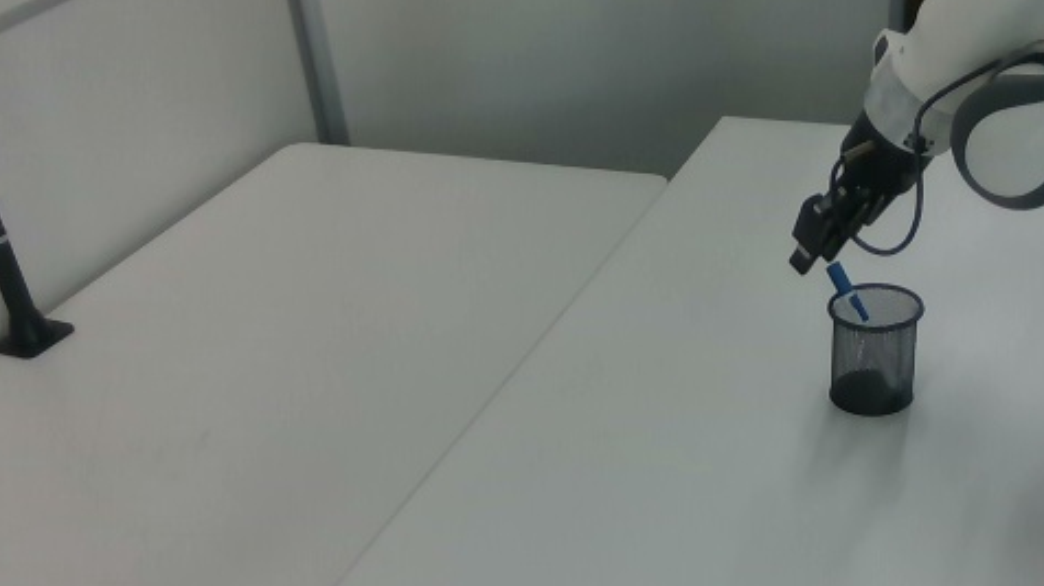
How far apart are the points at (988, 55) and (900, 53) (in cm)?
7.9
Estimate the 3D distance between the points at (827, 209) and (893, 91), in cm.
12.5
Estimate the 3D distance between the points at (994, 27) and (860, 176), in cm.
18.2
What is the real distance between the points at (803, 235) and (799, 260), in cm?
4.4
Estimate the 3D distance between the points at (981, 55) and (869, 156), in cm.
13.8
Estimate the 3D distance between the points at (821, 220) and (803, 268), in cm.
9.7
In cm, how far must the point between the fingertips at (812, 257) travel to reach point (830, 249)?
2.0
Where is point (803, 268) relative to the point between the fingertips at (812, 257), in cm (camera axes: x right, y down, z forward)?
-1.1, 1.4, -2.0
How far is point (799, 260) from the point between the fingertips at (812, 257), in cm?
3.2
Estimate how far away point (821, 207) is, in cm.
118.3
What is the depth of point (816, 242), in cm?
122.1
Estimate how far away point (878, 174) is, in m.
1.162
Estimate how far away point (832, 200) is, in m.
1.188
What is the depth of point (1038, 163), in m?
0.983
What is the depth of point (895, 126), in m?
1.118
